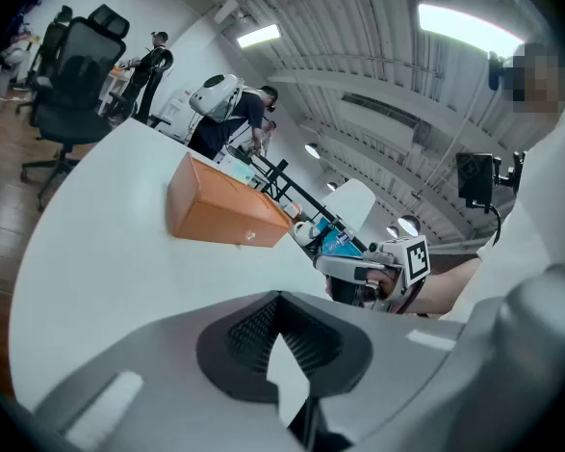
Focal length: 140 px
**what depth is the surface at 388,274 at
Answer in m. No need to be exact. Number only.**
0.18

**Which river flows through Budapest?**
The Danube

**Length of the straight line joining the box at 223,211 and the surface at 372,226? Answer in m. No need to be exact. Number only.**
5.19

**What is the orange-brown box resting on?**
It is resting on a white tabletop.

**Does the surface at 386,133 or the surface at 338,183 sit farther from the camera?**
surface at 338,183

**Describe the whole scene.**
This is a wide-angle view of an indoor workspace with a white table, a box and some gripper-like equipment. People are working in the background near office chairs. Overhead there is a ribbed ceiling with bright lights.

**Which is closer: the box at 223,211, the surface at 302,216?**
box at 223,211

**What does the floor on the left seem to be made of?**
It seems to be made of wood or wood-look planks.

